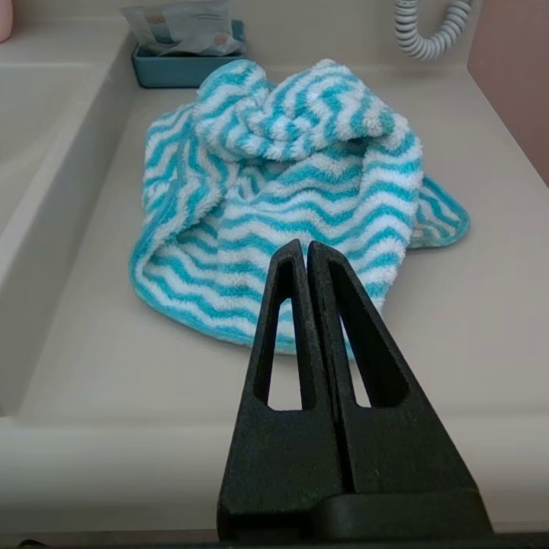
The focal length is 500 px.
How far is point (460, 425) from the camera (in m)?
0.252
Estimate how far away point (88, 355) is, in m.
0.291
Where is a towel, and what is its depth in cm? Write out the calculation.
Pixel: (284, 162)
Opposite edges: (155, 309), (392, 110)
Apparent size = √((392 − 155)² + (309 − 110)²) = 309 px
Physical size ≈ 19.1 cm
Distance = focal length × physical size ÷ apparent size = 500 × 19.1 ÷ 309 = 30.9 cm
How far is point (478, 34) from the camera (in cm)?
49.9
